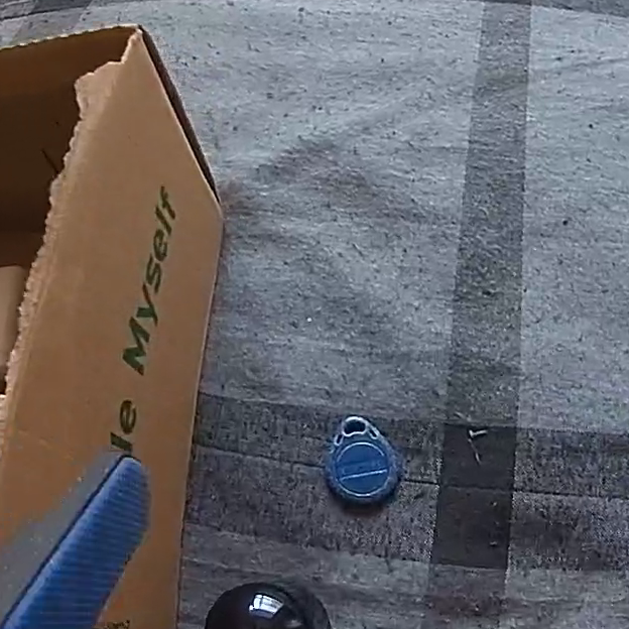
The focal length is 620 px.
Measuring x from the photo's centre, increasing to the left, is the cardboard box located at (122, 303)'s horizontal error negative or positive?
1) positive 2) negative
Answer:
1
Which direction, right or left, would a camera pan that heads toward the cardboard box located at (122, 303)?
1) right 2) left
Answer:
2
